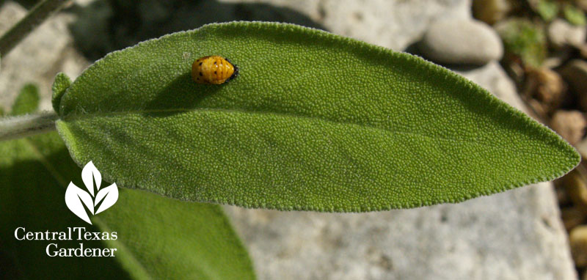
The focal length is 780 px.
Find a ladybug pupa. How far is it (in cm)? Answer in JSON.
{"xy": [213, 70], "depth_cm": 9.7}
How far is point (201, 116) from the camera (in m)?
0.102
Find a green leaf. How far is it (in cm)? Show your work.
Pixel: (299, 124)
Endpoints: (61, 106), (574, 150)
Size in the image = √((574 - 61)² + (150 - 106)²) = 515 px
Actual size ≈ 6.6 cm
Distance from the camera = focal length · actual size / size in the image = 780 · 6.6 / 515 = 10.0 cm
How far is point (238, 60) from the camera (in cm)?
10.2
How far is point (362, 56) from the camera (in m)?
0.100
